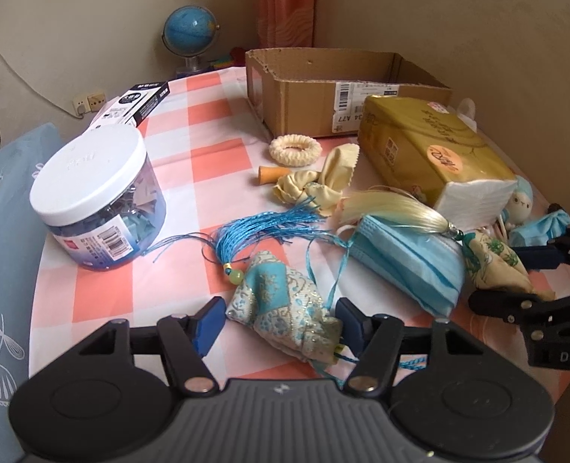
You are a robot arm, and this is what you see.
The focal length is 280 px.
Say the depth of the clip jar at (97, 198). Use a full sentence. In camera coordinates, the clip jar at (97, 198) has a depth of 14.0 centimeters.
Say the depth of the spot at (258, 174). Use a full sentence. In camera coordinates, the spot at (258, 174) has a depth of 23.1 centimeters.
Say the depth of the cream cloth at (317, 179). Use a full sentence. In camera coordinates, the cream cloth at (317, 179) has a depth of 20.9 centimeters.
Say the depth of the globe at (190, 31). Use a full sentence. In camera coordinates, the globe at (190, 31) has a depth of 77.6 centimeters.
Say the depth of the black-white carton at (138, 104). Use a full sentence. In camera coordinates, the black-white carton at (138, 104) has a depth of 31.8 centimeters.
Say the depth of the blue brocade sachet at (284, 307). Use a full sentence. In camera coordinates, the blue brocade sachet at (284, 307) has a depth of 13.6 centimeters.
